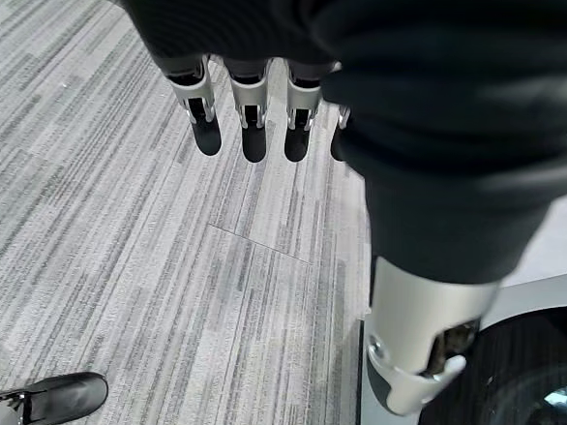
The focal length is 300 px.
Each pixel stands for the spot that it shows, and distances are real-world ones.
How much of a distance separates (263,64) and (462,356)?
0.13 m

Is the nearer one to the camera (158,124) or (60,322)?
(60,322)

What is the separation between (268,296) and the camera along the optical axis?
682mm

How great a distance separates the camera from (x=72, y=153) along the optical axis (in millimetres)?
632

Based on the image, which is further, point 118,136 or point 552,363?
point 118,136

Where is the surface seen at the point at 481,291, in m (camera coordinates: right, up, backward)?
(0.046, -0.019, -0.069)

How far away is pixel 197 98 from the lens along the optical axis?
13.9cm

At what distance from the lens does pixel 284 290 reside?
2.325 ft

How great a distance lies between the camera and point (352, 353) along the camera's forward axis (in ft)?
2.35

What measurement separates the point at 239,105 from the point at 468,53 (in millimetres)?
135

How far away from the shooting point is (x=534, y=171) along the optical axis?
0.05m

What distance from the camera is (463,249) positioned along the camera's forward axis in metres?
0.06

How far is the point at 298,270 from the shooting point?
75.1cm

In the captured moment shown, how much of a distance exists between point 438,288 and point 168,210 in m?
0.66

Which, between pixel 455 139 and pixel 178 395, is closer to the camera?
pixel 455 139

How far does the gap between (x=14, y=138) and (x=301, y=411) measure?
78.5 centimetres

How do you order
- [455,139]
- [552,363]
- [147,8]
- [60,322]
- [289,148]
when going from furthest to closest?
[60,322]
[552,363]
[289,148]
[147,8]
[455,139]

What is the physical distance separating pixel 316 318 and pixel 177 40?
70.9 cm

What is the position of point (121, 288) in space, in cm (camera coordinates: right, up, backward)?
(-30.0, -14.3, -56.0)

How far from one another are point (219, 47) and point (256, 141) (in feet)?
0.36

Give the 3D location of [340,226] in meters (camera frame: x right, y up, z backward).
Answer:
(0.167, -0.042, -0.882)

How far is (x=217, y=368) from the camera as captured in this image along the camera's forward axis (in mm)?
571

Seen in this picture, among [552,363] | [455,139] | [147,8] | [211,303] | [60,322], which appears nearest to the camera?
[455,139]
